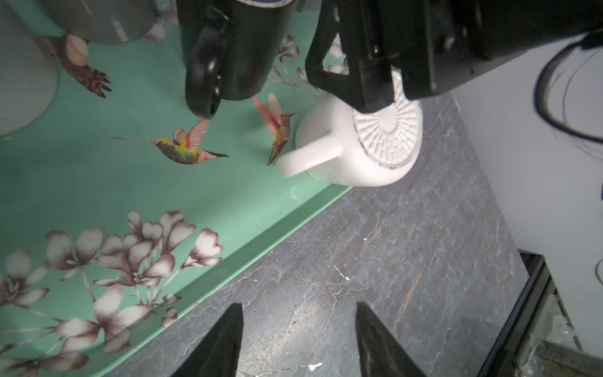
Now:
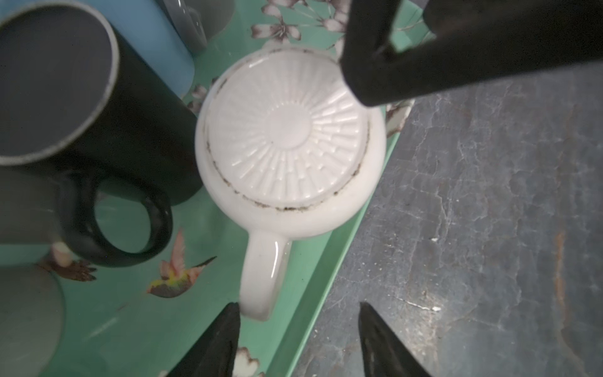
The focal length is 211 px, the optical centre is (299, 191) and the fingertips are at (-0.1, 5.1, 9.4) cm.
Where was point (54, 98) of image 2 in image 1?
out of view
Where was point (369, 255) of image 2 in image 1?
[327, 224]
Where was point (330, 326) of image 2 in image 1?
[282, 254]
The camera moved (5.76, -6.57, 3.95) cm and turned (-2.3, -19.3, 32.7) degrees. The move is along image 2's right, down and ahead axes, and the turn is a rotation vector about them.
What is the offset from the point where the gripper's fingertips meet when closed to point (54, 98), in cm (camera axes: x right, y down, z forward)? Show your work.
Match in image 1: out of view, so can't triangulate
Depth ~ 9.2 cm
Right of the camera ~ -10.7 cm
Down from the camera ~ -3.8 cm
From the fingertips = (right, down, depth) - fingertips = (-10.7, -3.8, 9.2) - (-0.1, 5.1, 9.4) = (-10.6, -8.9, -0.2) cm
Is that point where the fingertips would close? no
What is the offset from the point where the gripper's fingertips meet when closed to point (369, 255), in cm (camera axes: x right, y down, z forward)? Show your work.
Match in image 1: (327, 224)
Lens distortion: small
Corrected for the turn = (327, 224) rotated by (2.3, 19.3, -32.7) degrees = (415, 175)
Shift in y = 175 - 255 = -80 px
Pixels from centre = 175 - 191 = -16 px
Depth = (focal length * move down - pixels from centre * move ahead) / shift = (211 * (-6.57) - (-16) * 3.95) / (-80) = (-1386.27 - (-63.2)) / (-80) = -1323.07 / (-80) = 16.5 cm
Right of the camera ~ 5.5 cm
Down from the camera ~ 4.7 cm
From the fingertips = (right, down, depth) - fingertips = (5.5, 4.7, 16.5) - (-0.1, 5.1, 9.4) = (5.6, -0.4, 7.1) cm
Is that point where the fingertips would close? no
